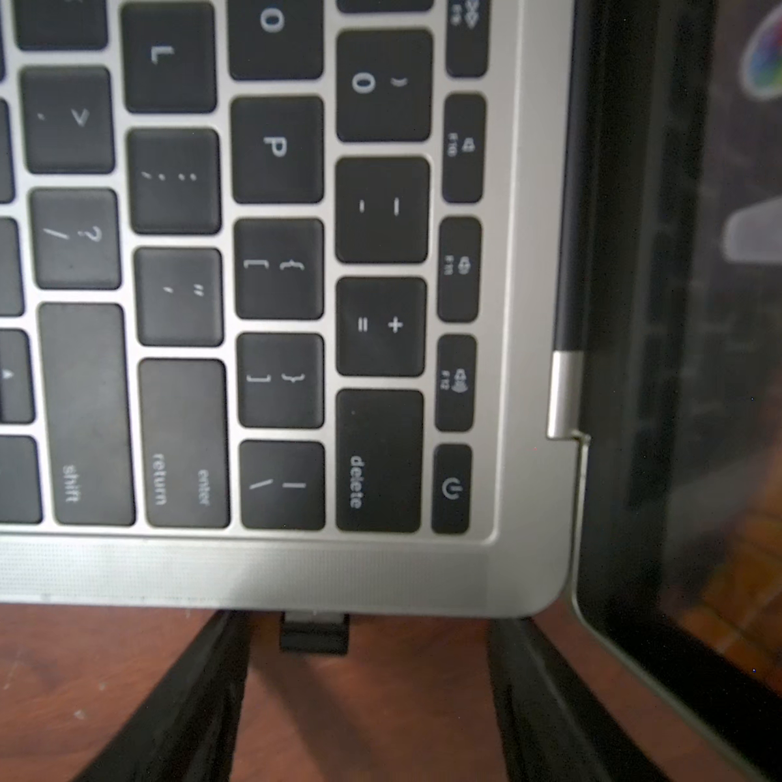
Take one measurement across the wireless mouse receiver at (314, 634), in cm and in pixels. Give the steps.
Physical size ~ 1.4 cm
Endpoints: (279, 633), (348, 635)
Size in the image = sqrt((348 - 279)**2 + (635 - 633)**2) = 69 px
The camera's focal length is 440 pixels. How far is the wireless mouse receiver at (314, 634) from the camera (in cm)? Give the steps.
Distance = focal length * physical size / size in the image = 440 * 1.4 / 69 = 8.9 cm
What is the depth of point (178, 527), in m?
0.08
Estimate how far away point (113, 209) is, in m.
0.07
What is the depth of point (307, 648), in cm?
8.8
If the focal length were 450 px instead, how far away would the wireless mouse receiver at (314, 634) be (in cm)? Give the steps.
Distance = focal length * physical size / size in the image = 450 * 1.4 / 69 = 9.1 cm
